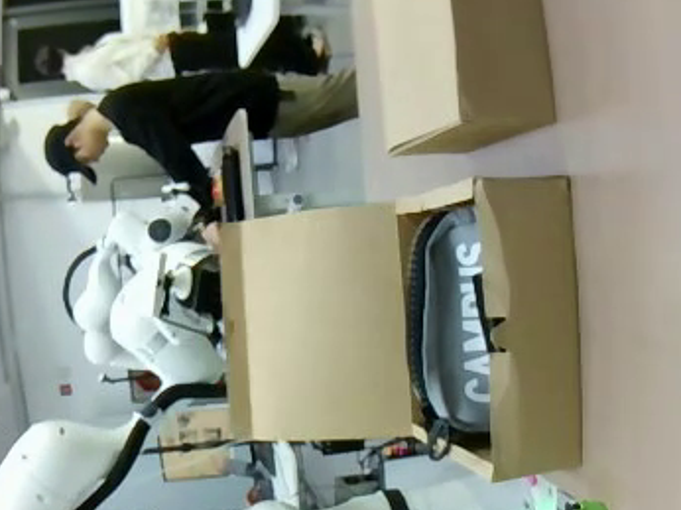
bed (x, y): No bed visible.
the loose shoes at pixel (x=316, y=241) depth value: Loose shoes not visible.
